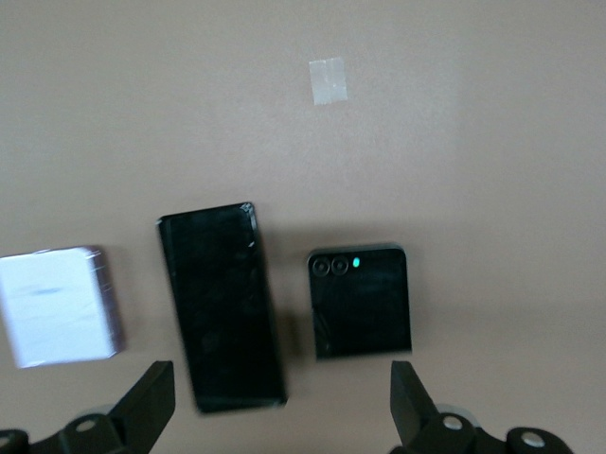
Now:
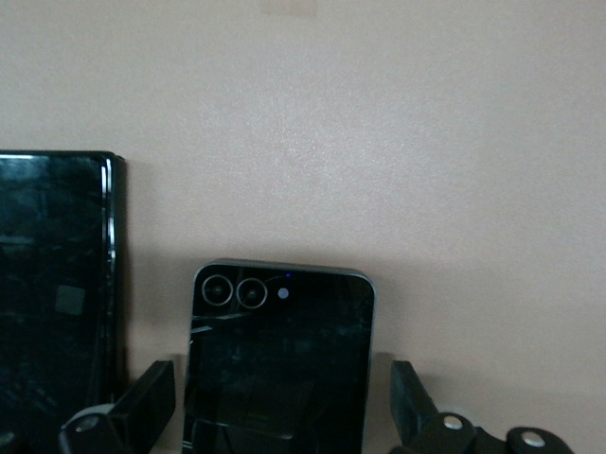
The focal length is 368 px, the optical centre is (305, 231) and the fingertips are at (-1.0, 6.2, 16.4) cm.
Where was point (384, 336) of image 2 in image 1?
[415, 285]
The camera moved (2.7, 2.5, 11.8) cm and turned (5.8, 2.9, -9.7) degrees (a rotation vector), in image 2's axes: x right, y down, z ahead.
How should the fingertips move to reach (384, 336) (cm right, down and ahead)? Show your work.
In image 1: (415, 285)
Lens distortion: small
With the camera's turn undone = (415, 285) rotated by (-5.8, -2.9, 9.7) degrees = (383, 339)
Shift in y = 339 − 336 = 3 px, too small to triangulate
Depth ≈ 15.8 cm
Right of the camera = (x − centre x) × depth / focal length = (384 − 305) × 15.8 / 368 = 3.4 cm
Down from the camera = (y − centre y) × depth / focal length = (336 − 231) × 15.8 / 368 = 4.5 cm
Offset = (right, down, depth) − fingertips = (3.4, 4.5, 15.8) − (-1.0, 6.2, 16.4) = (4.4, -1.7, -0.6) cm
Between the fingers? maybe
